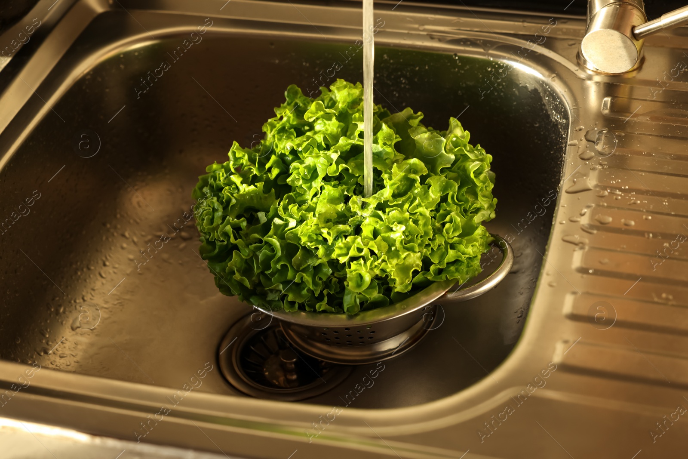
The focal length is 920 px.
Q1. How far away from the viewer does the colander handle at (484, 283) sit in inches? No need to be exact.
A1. about 29 in

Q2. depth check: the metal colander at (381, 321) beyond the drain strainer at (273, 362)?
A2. no

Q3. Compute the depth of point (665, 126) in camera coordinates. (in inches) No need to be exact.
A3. about 31 in

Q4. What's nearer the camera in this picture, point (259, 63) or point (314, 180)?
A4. point (314, 180)

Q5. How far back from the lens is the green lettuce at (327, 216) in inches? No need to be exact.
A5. about 28 in

